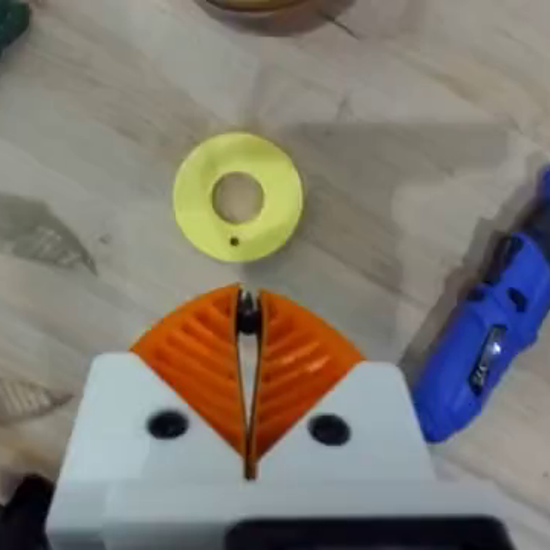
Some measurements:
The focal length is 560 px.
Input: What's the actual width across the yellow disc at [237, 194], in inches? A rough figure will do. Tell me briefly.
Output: The estimated width of the yellow disc at [237, 194] is 3 in.
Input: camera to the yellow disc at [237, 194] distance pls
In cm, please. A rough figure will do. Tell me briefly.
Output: From where the picture was taken, the yellow disc at [237, 194] is about 39 cm away.
